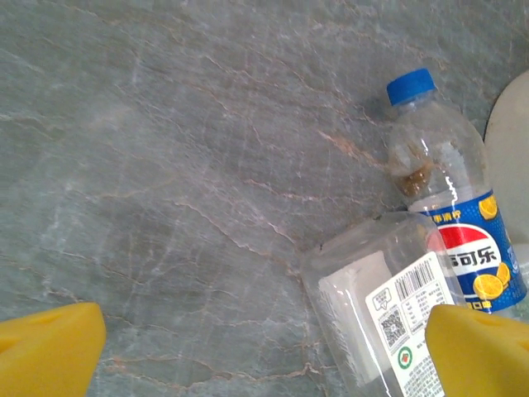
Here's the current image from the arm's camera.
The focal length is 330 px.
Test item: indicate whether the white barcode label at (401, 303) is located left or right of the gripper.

right

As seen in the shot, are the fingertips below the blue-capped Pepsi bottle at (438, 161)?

Yes.

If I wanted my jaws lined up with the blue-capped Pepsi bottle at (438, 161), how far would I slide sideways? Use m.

right by 0.120

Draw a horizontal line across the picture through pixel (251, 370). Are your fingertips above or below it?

Above.

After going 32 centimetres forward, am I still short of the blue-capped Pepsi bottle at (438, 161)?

No.

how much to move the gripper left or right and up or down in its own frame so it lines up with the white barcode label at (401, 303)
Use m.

right by 0.082 / down by 0.069

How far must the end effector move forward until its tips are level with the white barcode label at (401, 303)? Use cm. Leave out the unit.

8.0

